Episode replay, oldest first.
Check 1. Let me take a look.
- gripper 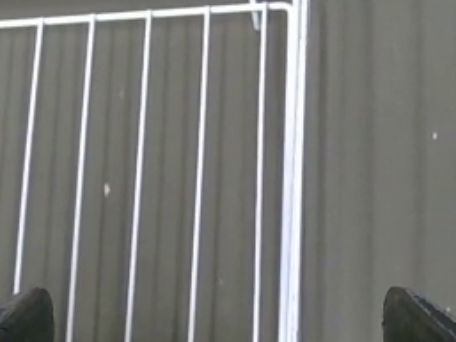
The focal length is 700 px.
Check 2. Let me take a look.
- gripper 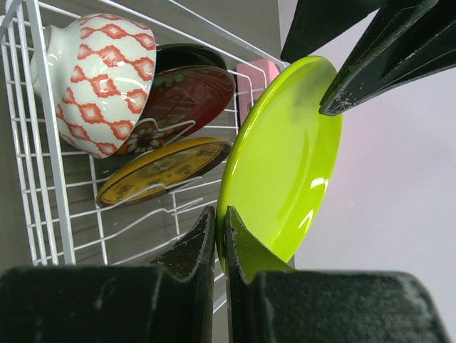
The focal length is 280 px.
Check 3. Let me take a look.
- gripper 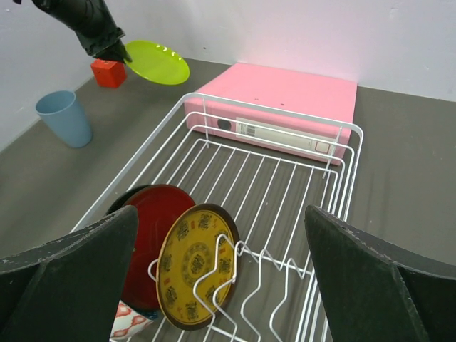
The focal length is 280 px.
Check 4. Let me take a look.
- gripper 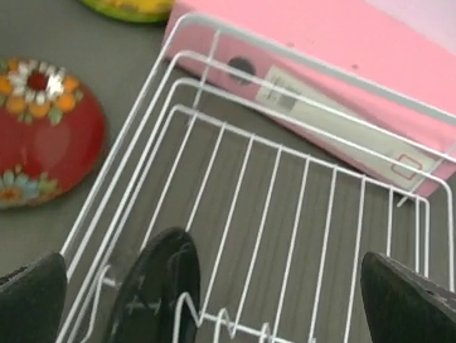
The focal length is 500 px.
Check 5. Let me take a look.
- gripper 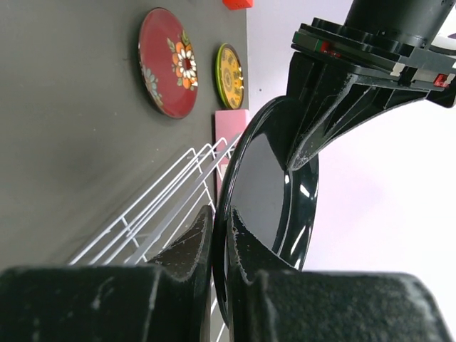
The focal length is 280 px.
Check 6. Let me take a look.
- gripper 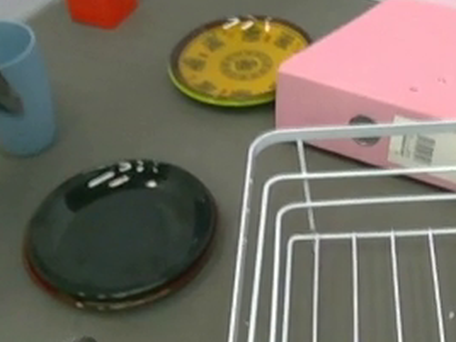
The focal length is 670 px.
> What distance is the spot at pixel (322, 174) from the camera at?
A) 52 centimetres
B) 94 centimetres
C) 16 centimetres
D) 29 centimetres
A)
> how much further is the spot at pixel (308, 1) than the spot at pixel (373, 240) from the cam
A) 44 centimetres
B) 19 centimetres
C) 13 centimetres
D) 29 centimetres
D)
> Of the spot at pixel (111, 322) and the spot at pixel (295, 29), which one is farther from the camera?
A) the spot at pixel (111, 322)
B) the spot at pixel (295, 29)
B)
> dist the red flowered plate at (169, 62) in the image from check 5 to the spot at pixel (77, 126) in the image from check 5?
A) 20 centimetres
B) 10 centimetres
A)
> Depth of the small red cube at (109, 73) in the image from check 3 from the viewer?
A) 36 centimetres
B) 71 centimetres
B)
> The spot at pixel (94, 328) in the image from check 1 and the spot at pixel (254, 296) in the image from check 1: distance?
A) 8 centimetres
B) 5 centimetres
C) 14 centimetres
A)
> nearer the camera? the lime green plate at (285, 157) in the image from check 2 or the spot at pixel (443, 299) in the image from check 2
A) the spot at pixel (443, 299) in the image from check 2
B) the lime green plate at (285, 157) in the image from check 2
B)
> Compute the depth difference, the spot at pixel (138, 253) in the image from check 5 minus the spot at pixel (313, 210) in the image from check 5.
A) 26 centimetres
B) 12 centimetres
B)
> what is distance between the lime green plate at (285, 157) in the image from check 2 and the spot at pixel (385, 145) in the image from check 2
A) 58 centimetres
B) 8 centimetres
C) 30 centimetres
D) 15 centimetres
A)
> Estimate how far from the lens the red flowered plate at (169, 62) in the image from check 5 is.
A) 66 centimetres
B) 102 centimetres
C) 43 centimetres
C)
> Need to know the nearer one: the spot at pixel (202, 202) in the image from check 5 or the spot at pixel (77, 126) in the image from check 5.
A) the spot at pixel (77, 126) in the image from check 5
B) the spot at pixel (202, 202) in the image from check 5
A)
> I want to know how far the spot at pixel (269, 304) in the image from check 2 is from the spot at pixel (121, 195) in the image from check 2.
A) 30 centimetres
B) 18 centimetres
A)
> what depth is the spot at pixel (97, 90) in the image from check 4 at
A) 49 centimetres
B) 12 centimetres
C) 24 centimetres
A)
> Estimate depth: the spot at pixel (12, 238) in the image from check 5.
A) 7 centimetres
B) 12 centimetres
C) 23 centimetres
C)
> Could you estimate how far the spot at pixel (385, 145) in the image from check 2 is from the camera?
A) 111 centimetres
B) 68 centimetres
B)
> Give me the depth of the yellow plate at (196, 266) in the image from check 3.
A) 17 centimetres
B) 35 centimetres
B)
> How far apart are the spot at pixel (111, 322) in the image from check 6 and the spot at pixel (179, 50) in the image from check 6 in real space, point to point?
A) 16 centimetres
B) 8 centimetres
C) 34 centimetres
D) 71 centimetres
C)
